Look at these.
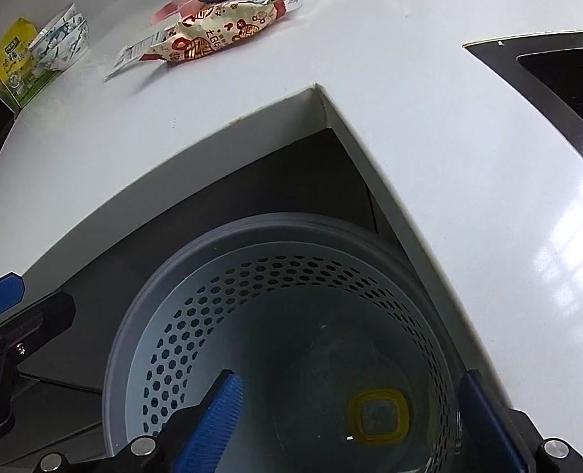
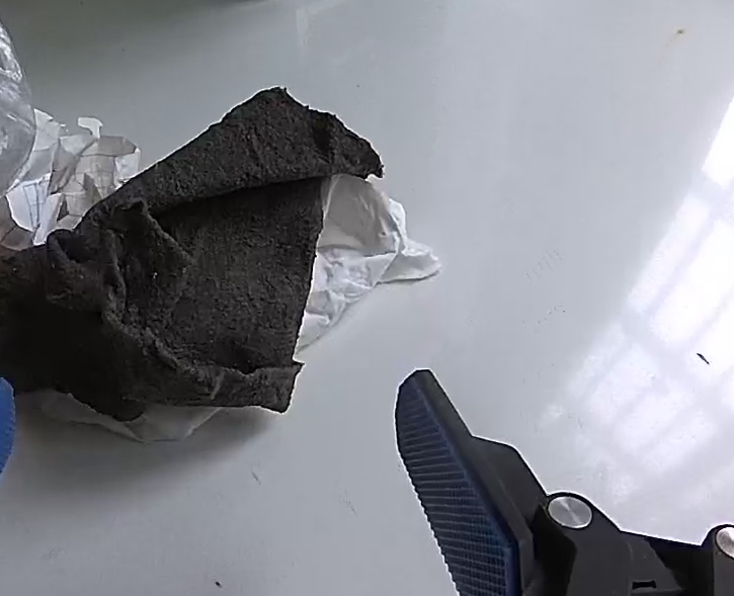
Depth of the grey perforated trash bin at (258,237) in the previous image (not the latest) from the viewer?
0.239 m.
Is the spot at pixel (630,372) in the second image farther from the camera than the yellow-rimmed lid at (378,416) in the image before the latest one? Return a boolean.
False
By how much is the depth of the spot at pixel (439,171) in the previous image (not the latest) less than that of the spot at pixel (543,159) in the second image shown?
0.117 m.
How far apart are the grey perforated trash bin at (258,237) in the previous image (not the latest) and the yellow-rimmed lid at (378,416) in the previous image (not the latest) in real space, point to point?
0.270 m.
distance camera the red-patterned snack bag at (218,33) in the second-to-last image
0.238 m.
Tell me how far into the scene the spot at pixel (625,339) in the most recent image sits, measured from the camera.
0.207 m.
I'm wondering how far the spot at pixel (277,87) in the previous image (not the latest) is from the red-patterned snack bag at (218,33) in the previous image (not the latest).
0.096 m.
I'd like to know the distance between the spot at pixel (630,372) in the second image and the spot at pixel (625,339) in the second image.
0.013 m.
